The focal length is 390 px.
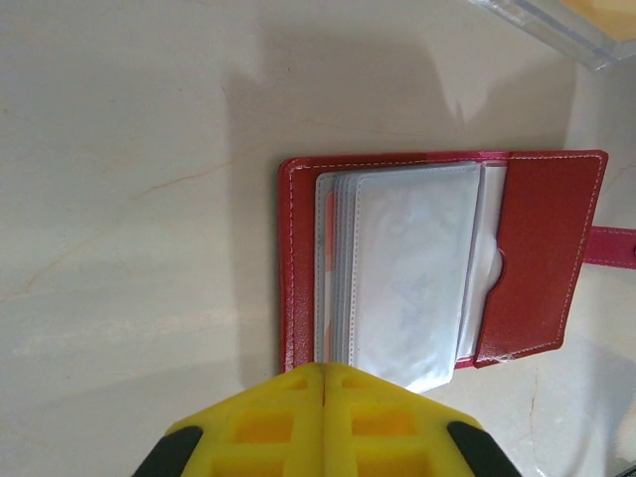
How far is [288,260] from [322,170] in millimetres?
31

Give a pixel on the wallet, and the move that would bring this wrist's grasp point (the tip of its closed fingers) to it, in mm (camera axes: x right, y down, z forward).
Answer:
(542, 258), offset (103, -25, 88)

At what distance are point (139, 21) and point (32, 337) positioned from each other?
87mm

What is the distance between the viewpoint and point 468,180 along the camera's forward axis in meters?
0.142

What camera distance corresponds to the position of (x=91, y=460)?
0.400 feet

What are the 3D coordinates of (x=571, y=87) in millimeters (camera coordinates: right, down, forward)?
(112, -66, 171)

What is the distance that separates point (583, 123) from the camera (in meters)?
0.182

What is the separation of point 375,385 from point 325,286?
0.057m

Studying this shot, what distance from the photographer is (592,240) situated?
20.3 centimetres

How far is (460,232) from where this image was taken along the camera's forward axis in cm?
14.8

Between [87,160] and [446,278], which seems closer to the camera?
[87,160]

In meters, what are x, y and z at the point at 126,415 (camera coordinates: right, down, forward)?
(-0.061, 0.056, 0.123)

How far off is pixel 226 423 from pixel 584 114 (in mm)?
202

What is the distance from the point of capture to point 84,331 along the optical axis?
110 millimetres

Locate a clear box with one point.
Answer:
[556,24]

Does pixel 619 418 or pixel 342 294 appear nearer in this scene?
pixel 342 294

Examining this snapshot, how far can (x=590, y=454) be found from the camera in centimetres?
30.0

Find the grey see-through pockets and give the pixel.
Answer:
[407,269]

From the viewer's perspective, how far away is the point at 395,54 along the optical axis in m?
0.128

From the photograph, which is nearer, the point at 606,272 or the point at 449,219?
the point at 449,219
